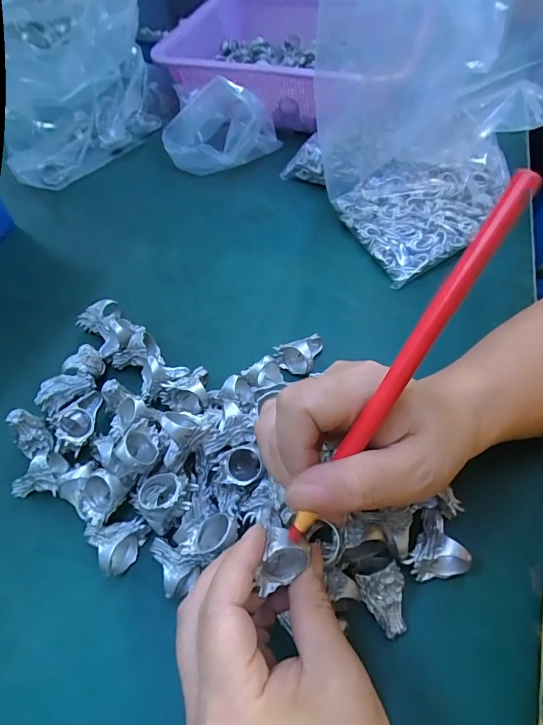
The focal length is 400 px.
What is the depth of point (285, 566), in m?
0.18
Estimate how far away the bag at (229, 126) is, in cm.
46.4
